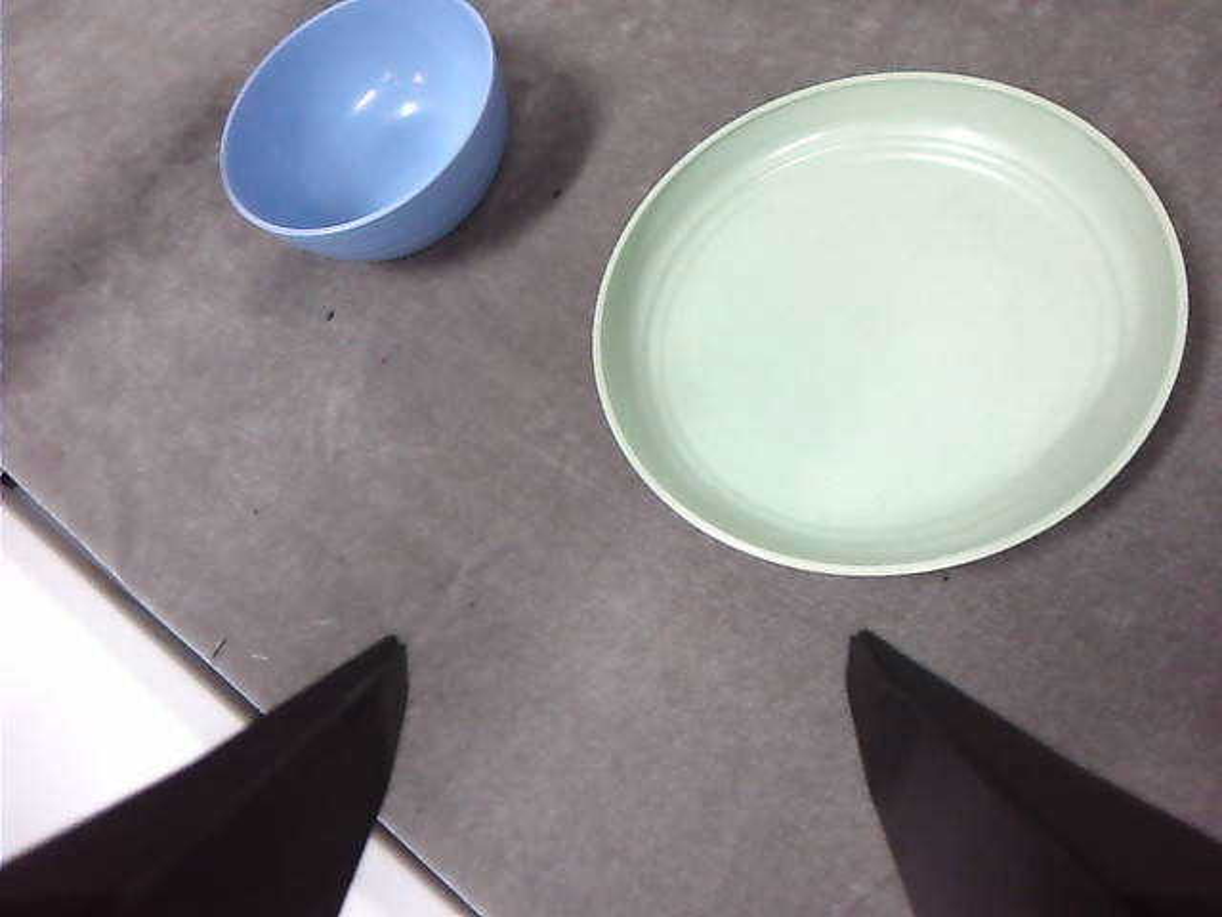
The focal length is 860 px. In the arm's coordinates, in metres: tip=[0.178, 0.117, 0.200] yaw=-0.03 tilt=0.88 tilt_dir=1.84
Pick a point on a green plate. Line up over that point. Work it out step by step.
Green plate: at (892, 316)
Going straight down, the gripper lands at: (811, 786)
Offset right in the image ≈ 0.047 m
Offset up in the image ≈ 0.164 m
Image right, in the arm's axes = (cos(yaw), sin(yaw)) = (cos(-0.03), sin(-0.03)) = (1.000, -0.030)
Image up, in the arm's axes = (-sin(yaw), cos(yaw)) = (0.030, 1.000)
Move = offset right * image right + offset up * image up = 0.047 * (1.000, -0.030) + 0.164 * (0.030, 1.000) = (0.052, 0.163) m
Target = tip + move = (0.178, 0.117) + (0.052, 0.163) = (0.230, 0.280) m
Length of the move = sqrt(0.052^2 + 0.163^2) = 0.171 m
Already lined up (within 0.02 m)? 0.171 >= 0.02, so no
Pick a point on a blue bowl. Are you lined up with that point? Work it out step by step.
Blue bowl: at (363, 144)
Going straight down, the gripper lands at: (811, 786)
Offset right in the image ≈ -0.195 m
Offset up in the image ≈ 0.310 m
Image right, in the arm's axes = (cos(yaw), sin(yaw)) = (cos(-0.03), sin(-0.03)) = (1.000, -0.030)
Image up, in the arm's axes = (-sin(yaw), cos(yaw)) = (0.030, 1.000)
Move = offset right * image right + offset up * image up = -0.195 * (1.000, -0.030) + 0.310 * (0.030, 1.000) = (-0.186, 0.316) m
Target = tip + move = (0.178, 0.117) + (-0.186, 0.316) = (-0.008, 0.433) m
Length of the move = sqrt((-0.186)^2 + 0.316^2) = 0.367 m
Lined up (within 0.02 m)? 0.367 >= 0.02, so no
